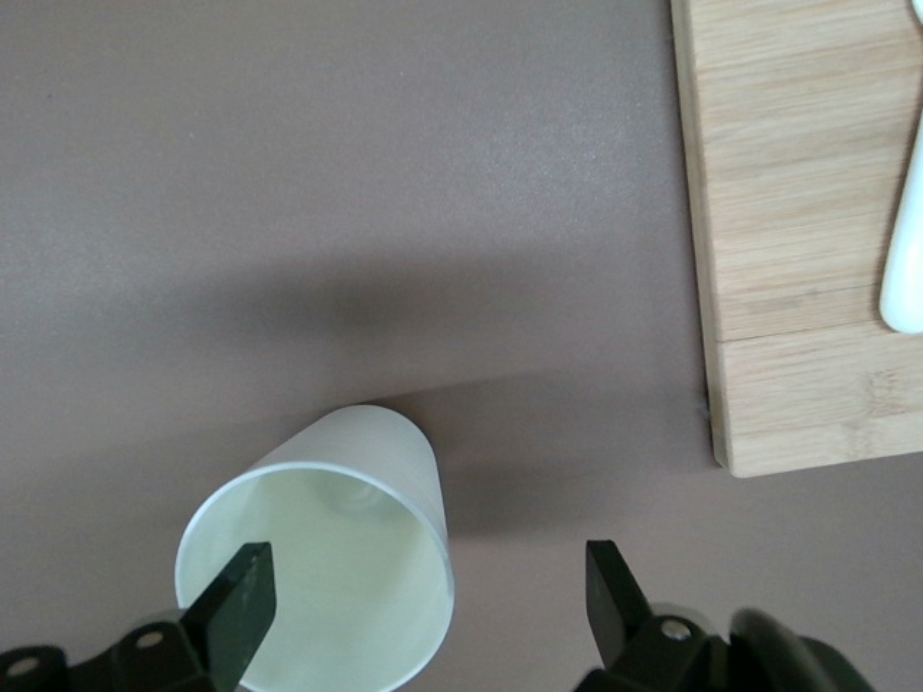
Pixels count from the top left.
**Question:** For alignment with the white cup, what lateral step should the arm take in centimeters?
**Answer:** 3.9 centimetres to the left.

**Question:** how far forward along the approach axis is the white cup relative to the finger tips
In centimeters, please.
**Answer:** 6.9 centimetres in the pointing direction.

